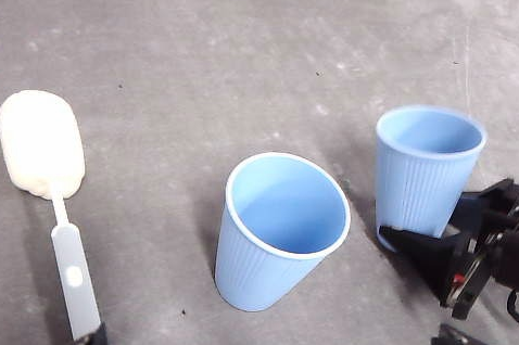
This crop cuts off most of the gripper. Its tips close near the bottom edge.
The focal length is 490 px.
Q: Which side of the fingers is the brush near (70, 277) on, and how far over?
A: 13.8 cm left.
Q: Please say distance from gripper finger tip until the held cup near (427, 162).
A: Around 27.5 cm.
Q: What forward distance along the gripper's pointing direction separates the fingertips from the brush near (70, 277)?
A: Around 19.3 cm.
